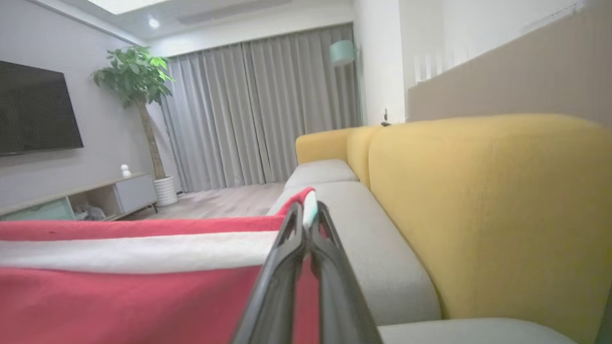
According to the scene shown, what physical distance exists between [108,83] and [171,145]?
1.195 m

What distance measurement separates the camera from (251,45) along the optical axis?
3.500m

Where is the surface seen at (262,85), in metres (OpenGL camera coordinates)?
(-0.631, 1.248, -3.562)

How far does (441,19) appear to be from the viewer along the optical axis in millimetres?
1562

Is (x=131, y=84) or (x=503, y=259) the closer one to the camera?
(x=503, y=259)

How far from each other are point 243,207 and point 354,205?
1762 millimetres

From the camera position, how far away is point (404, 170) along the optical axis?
807mm

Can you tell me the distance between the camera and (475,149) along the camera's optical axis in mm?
463

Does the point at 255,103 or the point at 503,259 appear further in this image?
the point at 255,103

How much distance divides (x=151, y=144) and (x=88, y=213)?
1.182m

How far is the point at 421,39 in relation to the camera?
5.198 ft

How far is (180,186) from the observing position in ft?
12.595

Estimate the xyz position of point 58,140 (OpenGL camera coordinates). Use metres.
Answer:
(-2.219, 0.286, -2.091)

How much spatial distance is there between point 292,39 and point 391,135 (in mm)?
2966

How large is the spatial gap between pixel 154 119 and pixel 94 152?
3.706 feet

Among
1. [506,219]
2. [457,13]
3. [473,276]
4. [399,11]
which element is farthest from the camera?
[399,11]

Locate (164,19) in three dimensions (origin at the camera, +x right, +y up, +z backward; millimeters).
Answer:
(-1802, 1943, -3130)

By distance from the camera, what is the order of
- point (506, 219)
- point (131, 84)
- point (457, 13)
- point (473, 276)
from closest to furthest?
point (506, 219) < point (473, 276) < point (457, 13) < point (131, 84)

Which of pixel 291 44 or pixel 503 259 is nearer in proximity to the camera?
pixel 503 259

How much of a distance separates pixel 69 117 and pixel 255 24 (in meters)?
2.443

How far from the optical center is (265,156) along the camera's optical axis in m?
3.711

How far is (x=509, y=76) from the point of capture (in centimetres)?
73.5

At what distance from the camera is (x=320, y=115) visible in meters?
3.572
